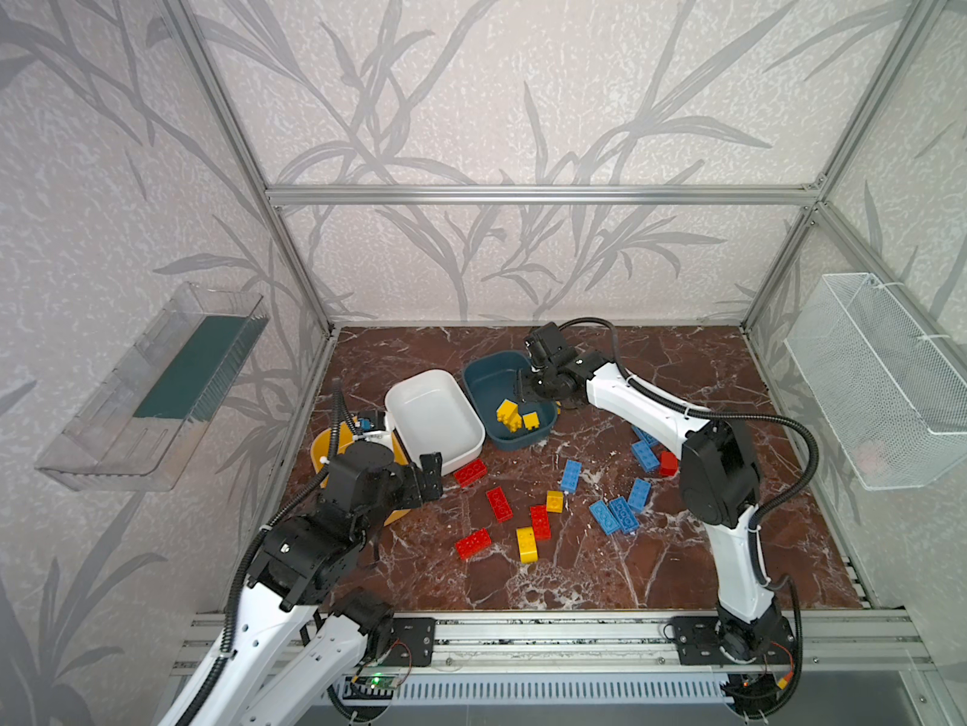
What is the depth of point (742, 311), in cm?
124.9
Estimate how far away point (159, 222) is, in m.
0.707
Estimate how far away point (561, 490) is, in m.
0.922
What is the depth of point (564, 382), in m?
0.686
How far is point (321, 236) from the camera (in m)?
1.055
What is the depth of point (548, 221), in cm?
103.4
